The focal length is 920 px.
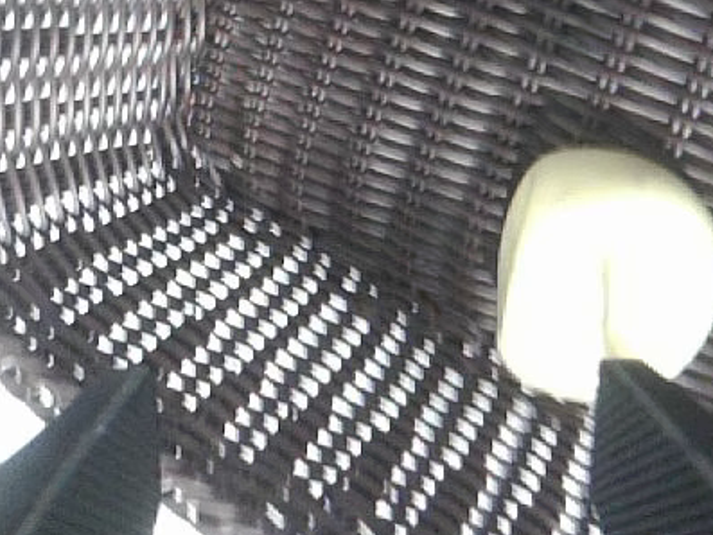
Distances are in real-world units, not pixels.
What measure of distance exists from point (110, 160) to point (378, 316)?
0.309ft

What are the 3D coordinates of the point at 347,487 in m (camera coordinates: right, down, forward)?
(-0.002, 0.055, 0.237)

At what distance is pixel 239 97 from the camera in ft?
0.879

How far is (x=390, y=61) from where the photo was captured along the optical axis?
9.61 inches

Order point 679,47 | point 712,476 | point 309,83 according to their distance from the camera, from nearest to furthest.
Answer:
point 712,476
point 679,47
point 309,83

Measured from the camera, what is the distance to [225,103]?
27.0cm

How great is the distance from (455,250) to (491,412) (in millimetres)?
46

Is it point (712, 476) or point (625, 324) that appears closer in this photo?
point (712, 476)

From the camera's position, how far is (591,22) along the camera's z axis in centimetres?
22.1

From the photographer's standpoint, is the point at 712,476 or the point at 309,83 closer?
the point at 712,476

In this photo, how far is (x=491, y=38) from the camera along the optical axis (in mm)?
232

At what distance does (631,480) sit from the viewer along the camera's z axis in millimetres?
110

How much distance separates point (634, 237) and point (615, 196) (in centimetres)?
1.1

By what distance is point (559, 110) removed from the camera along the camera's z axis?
23.1 cm

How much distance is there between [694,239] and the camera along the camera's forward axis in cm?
22.5

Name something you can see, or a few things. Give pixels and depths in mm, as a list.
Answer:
- pastry (613, 270): 234 mm

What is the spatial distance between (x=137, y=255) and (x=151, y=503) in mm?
159

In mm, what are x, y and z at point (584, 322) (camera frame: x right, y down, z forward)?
(59, 14, 242)
